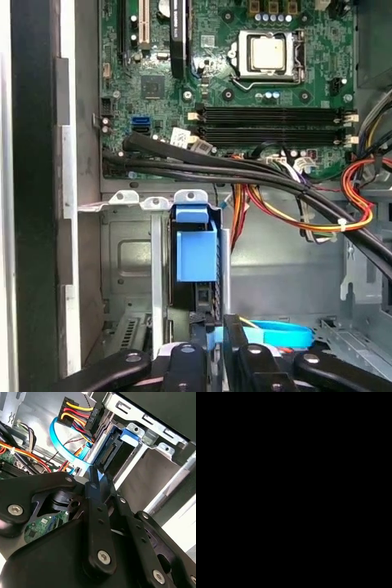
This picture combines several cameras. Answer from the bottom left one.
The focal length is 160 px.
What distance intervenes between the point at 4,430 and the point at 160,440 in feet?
0.614

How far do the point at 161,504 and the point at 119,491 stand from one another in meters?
0.166

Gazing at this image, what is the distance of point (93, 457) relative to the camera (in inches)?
6.74

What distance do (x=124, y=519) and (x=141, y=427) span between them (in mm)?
91

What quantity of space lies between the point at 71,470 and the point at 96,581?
8.40 inches

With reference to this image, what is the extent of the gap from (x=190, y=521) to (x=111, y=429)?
1.140 feet

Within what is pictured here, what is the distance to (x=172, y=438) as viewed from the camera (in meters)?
0.142

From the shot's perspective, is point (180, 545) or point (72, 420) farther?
point (180, 545)

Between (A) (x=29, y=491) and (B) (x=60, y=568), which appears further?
(A) (x=29, y=491)

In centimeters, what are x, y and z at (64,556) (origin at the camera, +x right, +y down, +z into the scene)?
(-1.4, 2.7, 6.5)

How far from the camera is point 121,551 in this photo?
82mm

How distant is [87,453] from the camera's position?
9.01 inches

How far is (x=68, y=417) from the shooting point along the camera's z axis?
0.498 feet

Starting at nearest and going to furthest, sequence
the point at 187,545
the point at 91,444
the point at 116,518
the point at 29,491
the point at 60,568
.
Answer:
1. the point at 60,568
2. the point at 29,491
3. the point at 116,518
4. the point at 91,444
5. the point at 187,545

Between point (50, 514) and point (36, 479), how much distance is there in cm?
2.9

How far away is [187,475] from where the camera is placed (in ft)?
0.515

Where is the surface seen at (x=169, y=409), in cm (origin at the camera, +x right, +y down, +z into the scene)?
(5.5, -6.2, 12.7)

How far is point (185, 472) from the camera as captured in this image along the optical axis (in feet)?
0.517

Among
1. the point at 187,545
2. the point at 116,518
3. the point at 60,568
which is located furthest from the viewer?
the point at 187,545

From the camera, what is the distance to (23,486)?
83 mm

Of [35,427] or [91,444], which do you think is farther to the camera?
[35,427]

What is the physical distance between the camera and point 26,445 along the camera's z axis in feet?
0.985

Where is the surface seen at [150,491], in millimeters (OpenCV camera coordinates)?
(72, 2, 227)
